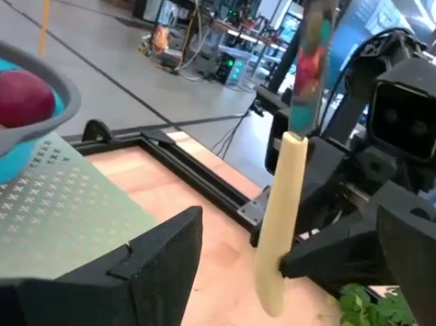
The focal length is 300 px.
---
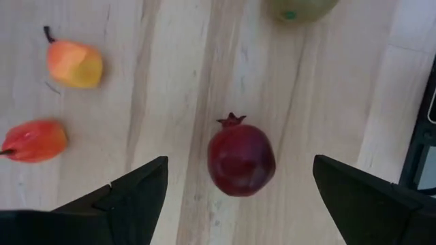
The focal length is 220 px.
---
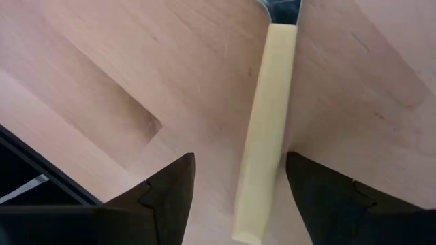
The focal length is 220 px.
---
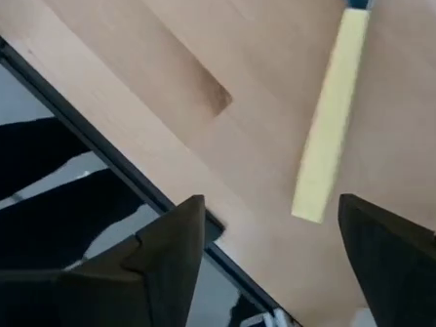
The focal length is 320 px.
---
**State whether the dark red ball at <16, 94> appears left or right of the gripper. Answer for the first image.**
left

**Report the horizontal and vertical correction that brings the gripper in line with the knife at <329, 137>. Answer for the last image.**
right 3.4 cm / up 0.8 cm

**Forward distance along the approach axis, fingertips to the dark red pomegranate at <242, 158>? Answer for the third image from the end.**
1.9 cm

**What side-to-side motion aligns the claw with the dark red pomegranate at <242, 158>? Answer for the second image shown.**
right 0.3 cm

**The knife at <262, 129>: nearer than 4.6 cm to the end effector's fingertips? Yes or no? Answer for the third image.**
yes

